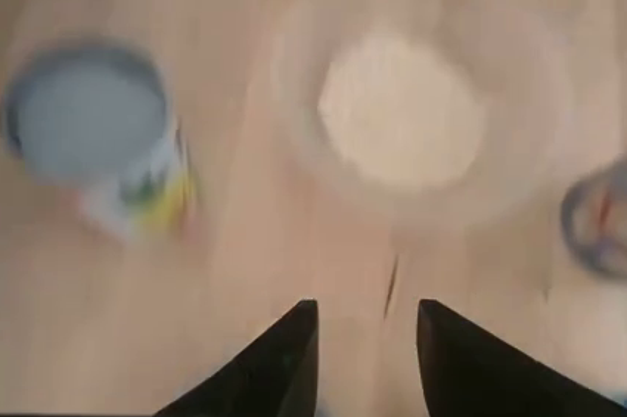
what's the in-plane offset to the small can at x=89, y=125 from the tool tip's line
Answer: 9.8 cm left and 3.3 cm up
